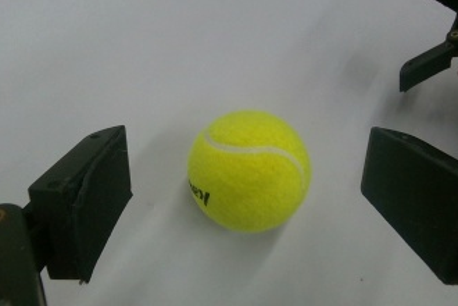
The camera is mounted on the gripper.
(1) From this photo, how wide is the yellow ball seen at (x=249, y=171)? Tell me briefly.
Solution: Something like 6.2 cm.
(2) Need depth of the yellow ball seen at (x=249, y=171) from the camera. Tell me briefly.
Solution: Depth: 13.5 cm.
